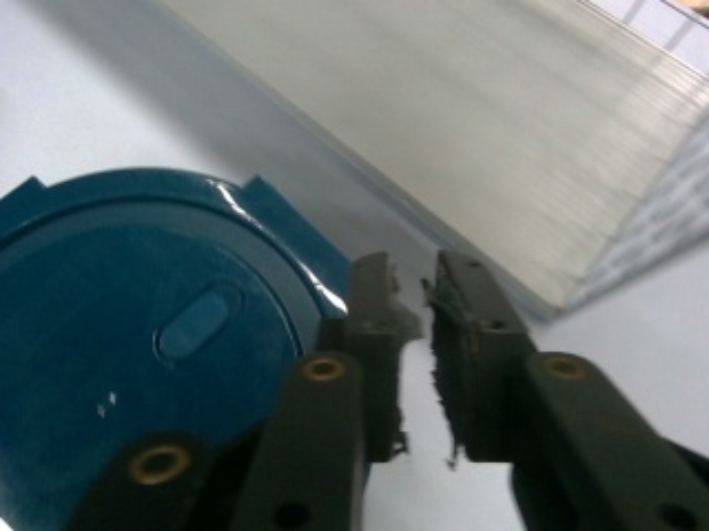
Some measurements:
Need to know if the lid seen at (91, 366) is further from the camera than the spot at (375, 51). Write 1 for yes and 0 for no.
0
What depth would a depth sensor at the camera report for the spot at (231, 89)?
0.252m
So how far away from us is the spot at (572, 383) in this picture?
0.067m
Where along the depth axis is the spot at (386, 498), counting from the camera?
0.190m
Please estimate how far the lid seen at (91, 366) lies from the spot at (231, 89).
0.167m
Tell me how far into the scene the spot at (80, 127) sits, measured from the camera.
0.245m
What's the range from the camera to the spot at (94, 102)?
0.249m
